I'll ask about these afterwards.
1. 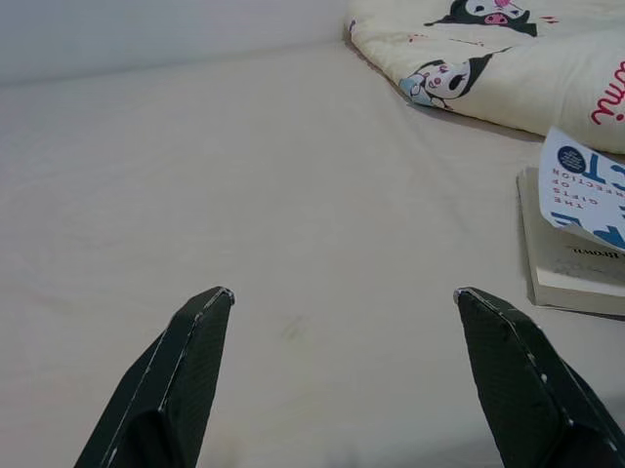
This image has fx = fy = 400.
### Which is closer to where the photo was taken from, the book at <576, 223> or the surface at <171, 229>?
The book at <576, 223>.

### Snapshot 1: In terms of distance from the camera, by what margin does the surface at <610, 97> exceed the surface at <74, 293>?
About 9.4 cm.

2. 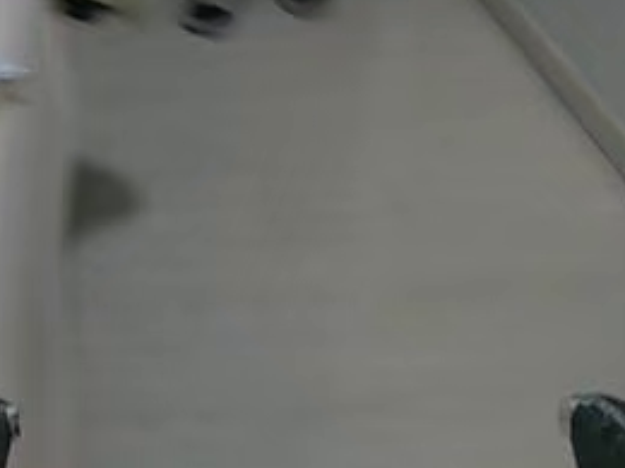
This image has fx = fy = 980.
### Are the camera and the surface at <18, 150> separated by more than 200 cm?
No.

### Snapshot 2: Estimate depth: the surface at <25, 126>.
About 83.8 cm.

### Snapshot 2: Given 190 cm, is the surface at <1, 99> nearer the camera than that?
Yes.

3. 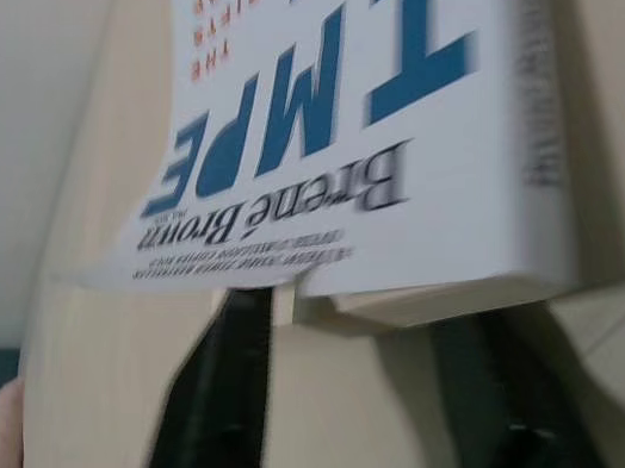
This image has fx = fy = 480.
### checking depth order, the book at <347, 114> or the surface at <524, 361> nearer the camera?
The surface at <524, 361>.

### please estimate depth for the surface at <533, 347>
About 8.1 cm.

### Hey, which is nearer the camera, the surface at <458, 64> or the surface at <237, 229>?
The surface at <458, 64>.

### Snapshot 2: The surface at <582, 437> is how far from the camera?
About 11.5 cm.

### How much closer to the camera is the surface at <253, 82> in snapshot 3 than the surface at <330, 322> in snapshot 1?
18.8 cm.

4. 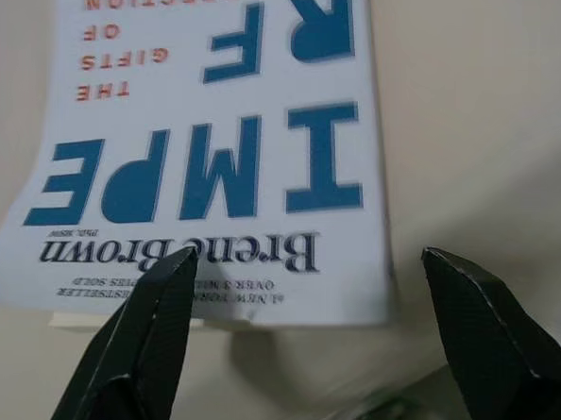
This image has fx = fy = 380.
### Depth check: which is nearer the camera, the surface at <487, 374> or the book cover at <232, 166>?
The surface at <487, 374>.

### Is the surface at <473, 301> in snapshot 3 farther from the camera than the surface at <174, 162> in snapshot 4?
No.

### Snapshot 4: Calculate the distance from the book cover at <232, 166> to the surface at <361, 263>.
About 5.4 cm.

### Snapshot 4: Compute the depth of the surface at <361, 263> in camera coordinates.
About 11.1 cm.

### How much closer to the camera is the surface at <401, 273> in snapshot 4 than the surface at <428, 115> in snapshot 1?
49.2 cm.

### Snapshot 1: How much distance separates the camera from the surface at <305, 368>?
About 30.5 cm.

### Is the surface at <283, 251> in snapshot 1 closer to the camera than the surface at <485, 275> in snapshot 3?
No.

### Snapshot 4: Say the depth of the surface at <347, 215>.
About 11.6 cm.

